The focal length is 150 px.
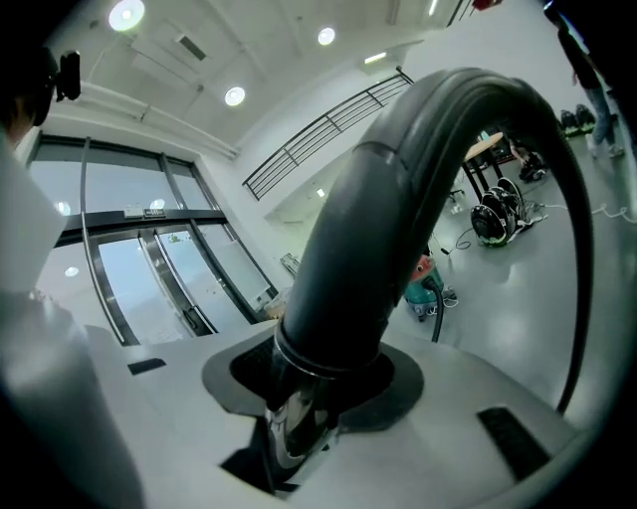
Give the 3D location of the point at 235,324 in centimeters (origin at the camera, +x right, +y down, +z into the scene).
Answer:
(-117.7, 112.5, 195.6)

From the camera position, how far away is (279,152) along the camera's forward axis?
390.7 centimetres

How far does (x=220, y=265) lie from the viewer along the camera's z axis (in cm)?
227.5

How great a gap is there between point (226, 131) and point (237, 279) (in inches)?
176.03

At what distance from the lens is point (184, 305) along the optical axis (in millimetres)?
1459

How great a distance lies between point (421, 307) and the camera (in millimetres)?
959

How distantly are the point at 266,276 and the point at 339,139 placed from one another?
394.6 cm

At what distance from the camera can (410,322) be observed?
1020mm

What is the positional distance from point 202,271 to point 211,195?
2.110 meters

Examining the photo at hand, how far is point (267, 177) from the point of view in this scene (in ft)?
13.496

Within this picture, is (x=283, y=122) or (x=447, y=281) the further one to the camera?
(x=283, y=122)

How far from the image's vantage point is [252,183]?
4218 millimetres

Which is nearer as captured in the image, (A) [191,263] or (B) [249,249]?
(A) [191,263]

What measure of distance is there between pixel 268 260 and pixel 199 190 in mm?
2461

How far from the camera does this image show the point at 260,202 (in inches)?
164.50

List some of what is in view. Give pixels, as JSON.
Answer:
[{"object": "black hose", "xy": [398, 230]}]

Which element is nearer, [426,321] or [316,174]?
[426,321]

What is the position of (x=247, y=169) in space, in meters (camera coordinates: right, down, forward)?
(-2.099, -2.494, 4.168)
